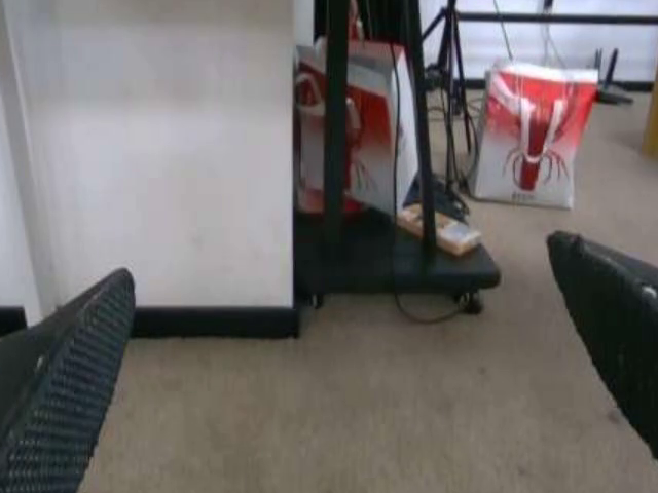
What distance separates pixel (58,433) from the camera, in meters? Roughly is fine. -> 0.08 m
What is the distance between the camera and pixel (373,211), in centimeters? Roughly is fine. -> 118 cm
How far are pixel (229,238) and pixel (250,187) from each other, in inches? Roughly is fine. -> 3 in
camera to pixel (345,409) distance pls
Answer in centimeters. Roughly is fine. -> 80 cm
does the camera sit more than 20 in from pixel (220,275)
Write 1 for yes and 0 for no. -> 1
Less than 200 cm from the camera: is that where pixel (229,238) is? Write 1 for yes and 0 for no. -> 1
